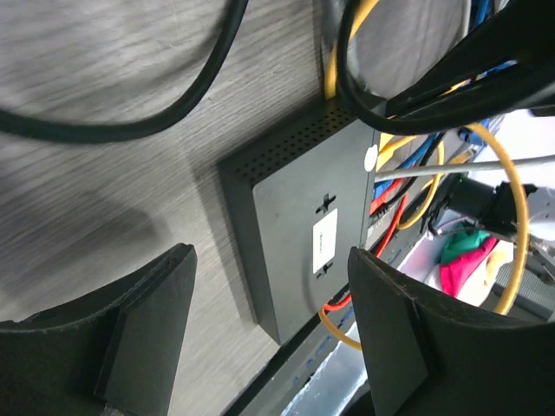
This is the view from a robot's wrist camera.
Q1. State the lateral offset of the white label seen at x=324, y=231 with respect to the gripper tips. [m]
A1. 0.032m to the right, roughly.

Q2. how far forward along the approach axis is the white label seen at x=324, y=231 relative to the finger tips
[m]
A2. 0.042m.

